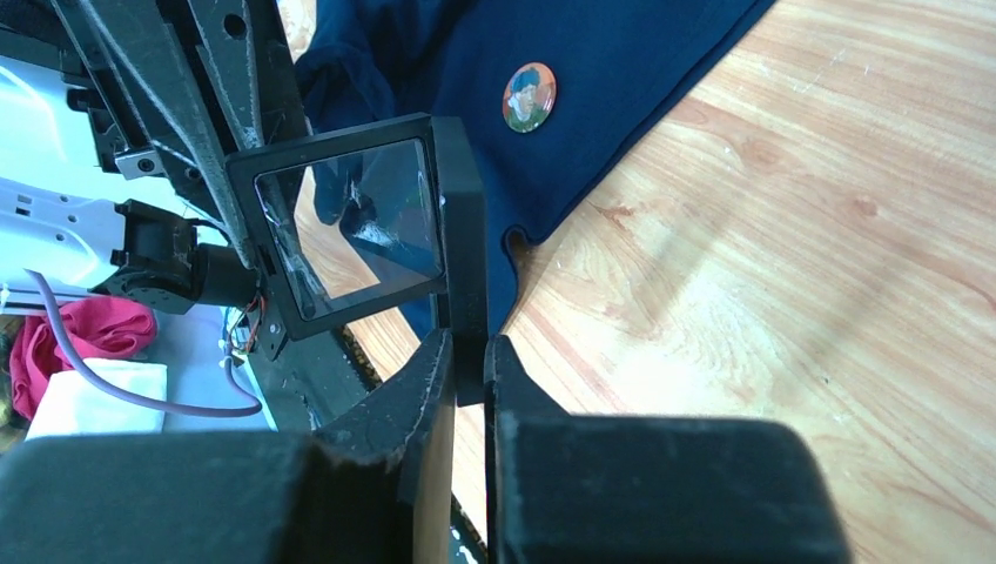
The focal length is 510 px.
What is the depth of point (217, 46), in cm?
17.2
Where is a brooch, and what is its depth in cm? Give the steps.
Position in the image: (529, 96)
Endpoints: (517, 132), (540, 64)
Size in the image = √((540 - 517)² + (132 - 64)²) = 72 px
True size ≈ 4.4 cm
Depth = focal length · true size / size in the image = 510 · 4.4 / 72 = 31.2 cm
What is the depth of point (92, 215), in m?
0.404
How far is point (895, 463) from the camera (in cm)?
18.3
